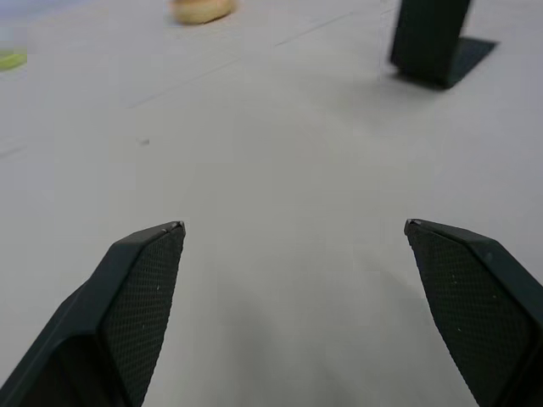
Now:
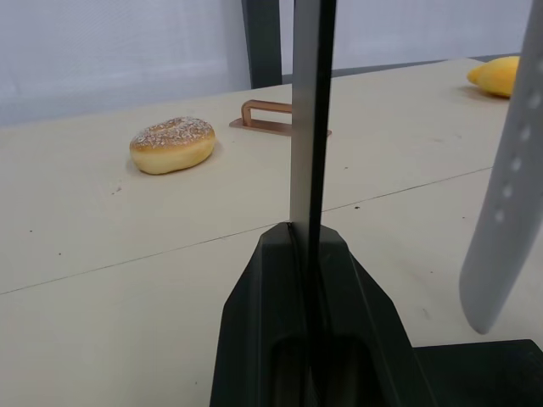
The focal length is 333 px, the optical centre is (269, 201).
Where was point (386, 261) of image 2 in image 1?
[388, 38]
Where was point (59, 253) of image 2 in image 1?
[179, 79]
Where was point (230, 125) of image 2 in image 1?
out of view
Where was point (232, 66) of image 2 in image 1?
out of view
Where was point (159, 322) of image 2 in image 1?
[285, 83]
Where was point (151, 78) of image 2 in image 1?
out of view
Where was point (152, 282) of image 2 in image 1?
[261, 74]
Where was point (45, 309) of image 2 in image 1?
[206, 96]
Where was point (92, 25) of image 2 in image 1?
out of view
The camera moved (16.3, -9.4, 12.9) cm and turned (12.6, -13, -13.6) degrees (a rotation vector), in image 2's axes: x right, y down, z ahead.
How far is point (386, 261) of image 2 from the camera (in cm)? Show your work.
In image 1: (388, 38)
Lens distortion: small
Without the rotation = (388, 38) rotated by (-12.6, 13, 13.6) degrees = (499, 149)
Disparity in x = 499 - 386 = 113 px
Pixels from centre = 499 - 269 = 230 px
Depth = (focal length * move right - pixels from centre * move ahead) / disparity = (333 * 16.3 - 230 * 12.9) / 113 = (5427.9 - 2967) / 113 = 2460.9 / 113 = 21.8 cm
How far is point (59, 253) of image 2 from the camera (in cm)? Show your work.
In image 1: (179, 79)
Lens distortion: small
Without the rotation = (179, 79) rotated by (-12.6, 13, 13.6) degrees = (279, 151)
Disparity in x = 279 - 59 = 220 px
Pixels from centre = 279 - 269 = 10 px
Depth = (focal length * move right - pixels from centre * move ahead) / disparity = (333 * 16.3 - 10 * 12.9) / 220 = (5427.9 - 129) / 220 = 5298.9 / 220 = 24.1 cm
